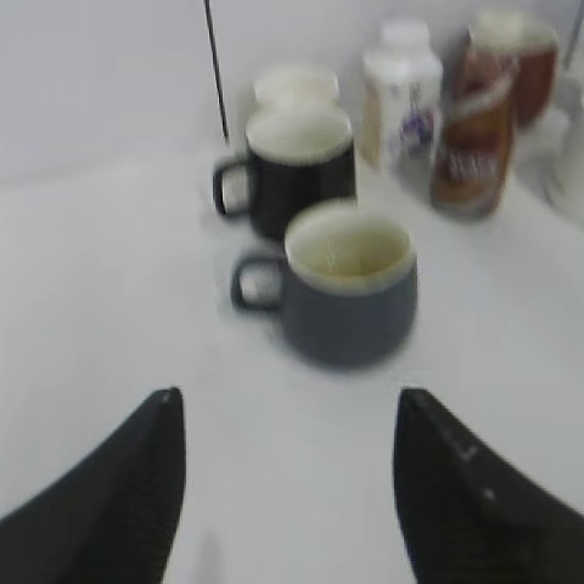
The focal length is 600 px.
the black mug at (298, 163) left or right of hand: right
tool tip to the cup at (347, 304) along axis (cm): 20.5
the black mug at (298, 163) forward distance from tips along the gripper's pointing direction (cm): 32.7
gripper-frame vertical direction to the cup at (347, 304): down
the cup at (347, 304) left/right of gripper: right
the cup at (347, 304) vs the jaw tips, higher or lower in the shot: higher
